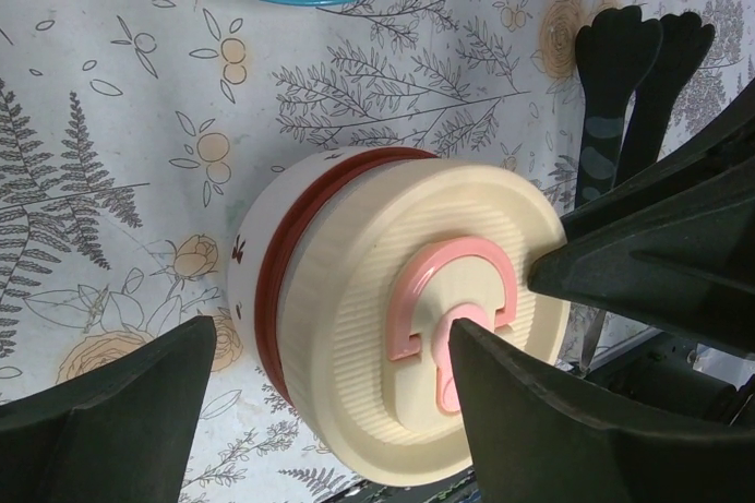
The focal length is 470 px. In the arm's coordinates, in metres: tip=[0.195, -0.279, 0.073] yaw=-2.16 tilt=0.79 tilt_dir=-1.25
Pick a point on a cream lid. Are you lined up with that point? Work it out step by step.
Cream lid: pixel (387, 327)
Where the gripper would land if lowered vertically: (332, 326)
Gap right in the image ≈ 0.014 m
Gap up in the image ≈ 0.000 m
Image right, in the arm's axes = (cos(yaw), sin(yaw)) = (cos(-2.16), sin(-2.16)) = (-0.556, -0.831)
Image up, in the arm's axes = (-sin(yaw), cos(yaw)) = (0.831, -0.556)
Move = gap right × image right + gap up × image up = 0.014 × (-0.556, -0.831) + 0.000 × (0.831, -0.556) = (-0.008, -0.012) m
New position = tip + move = (0.195, -0.279) + (-0.008, -0.012) = (0.187, -0.291) m
Distance to move = √((-0.008)² + (-0.012)²) = 0.014 m
Lined up (within 0.02 m)? 0.014 < 0.02, so yes
